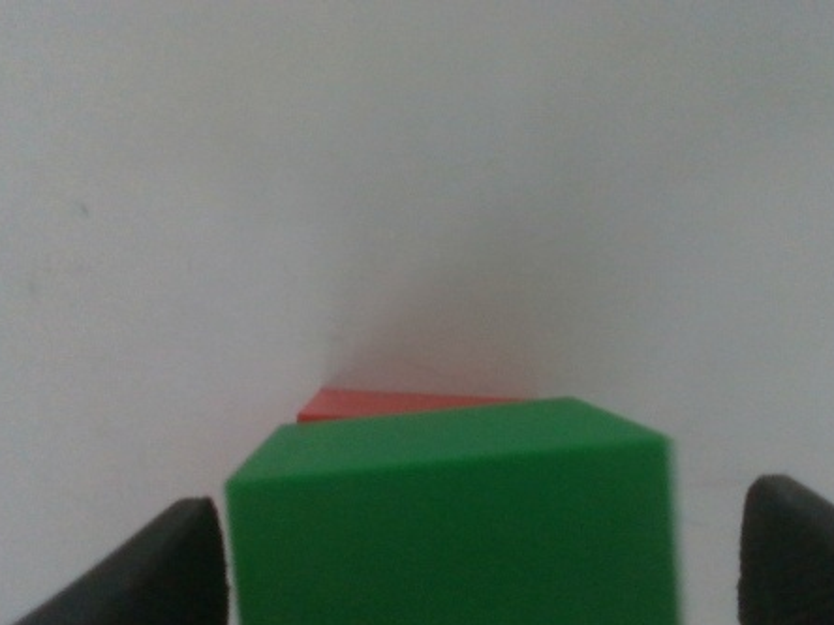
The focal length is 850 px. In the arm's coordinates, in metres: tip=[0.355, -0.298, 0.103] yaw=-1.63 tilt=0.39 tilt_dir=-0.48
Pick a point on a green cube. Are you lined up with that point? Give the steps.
Green cube: at (455, 547)
Going straight down, the gripper lands at: (491, 559)
Gap right in the picture ≈ -0.007 m
Gap up in the picture ≈ 0.005 m
Picture right, in the arm's axes = (cos(yaw), sin(yaw)) = (cos(-1.63), sin(-1.63)) = (-0.059, -0.998)
Picture up, in the arm's axes = (-sin(yaw), cos(yaw)) = (0.998, -0.059)
Move = gap right * picture right + gap up * picture up = -0.007 * (-0.059, -0.998) + 0.005 * (0.998, -0.059) = (0.005, 0.007) m
New position = tip + move = (0.355, -0.298) + (0.005, 0.007) = (0.360, -0.291) m
Distance to move = sqrt(0.005^2 + 0.007^2) = 0.009 m
Lined up (within 0.02 m)? 0.009 < 0.02, so yes
